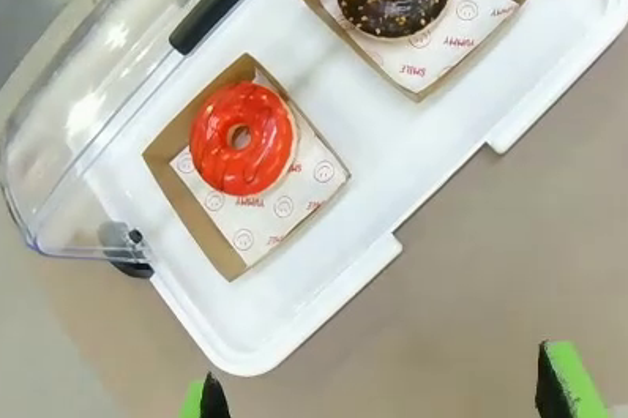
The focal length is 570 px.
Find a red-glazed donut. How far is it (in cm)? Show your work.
Pixel: (243, 138)
Endpoints: (212, 187), (274, 93)
Span in the image = √((274 − 212)² + (187 − 93)²) = 113 px
Real span ≈ 9.0 cm
Distance = focal length × real span ÷ span in the image = 570 × 9.0 ÷ 113 = 45.4 cm
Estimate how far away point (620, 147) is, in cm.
40.4
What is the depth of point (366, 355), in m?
0.45
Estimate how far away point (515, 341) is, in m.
0.41
